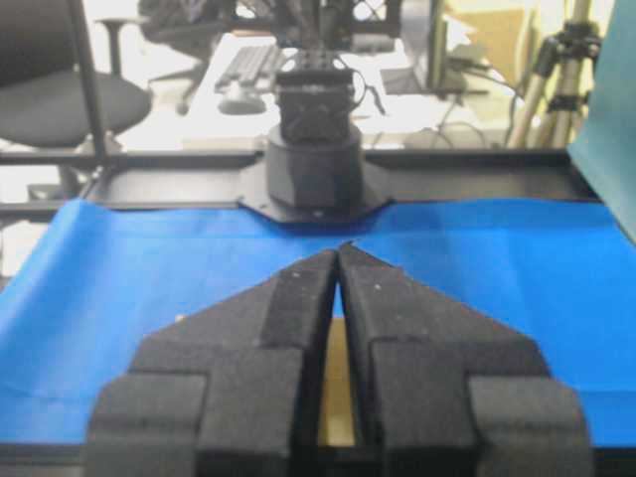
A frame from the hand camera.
**Question:** In this picture, how far from the camera is pixel (129, 239), in centimetres? Format: JSON
**Answer:** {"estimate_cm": 58.2}

**Question:** Of pixel (26, 276) and pixel (115, 98), which one is farther from the camera? Format: JSON
**Answer:** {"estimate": "pixel (115, 98)"}

**Question:** Is it the case that pixel (69, 332) lies farther from the camera than pixel (619, 212)? Format: JSON
**Answer:** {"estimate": false}

**Question:** Estimate the camera's range to pixel (610, 370). Answer in centimetres. Format: JSON
**Answer:** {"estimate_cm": 41.9}

**Question:** So how far is pixel (619, 212) from pixel (610, 370), in centimetres? Format: JSON
**Answer:** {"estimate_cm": 21.0}

**Question:** Depth reading at pixel (110, 265), in centimetres? Format: JSON
**Answer:** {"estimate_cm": 54.7}

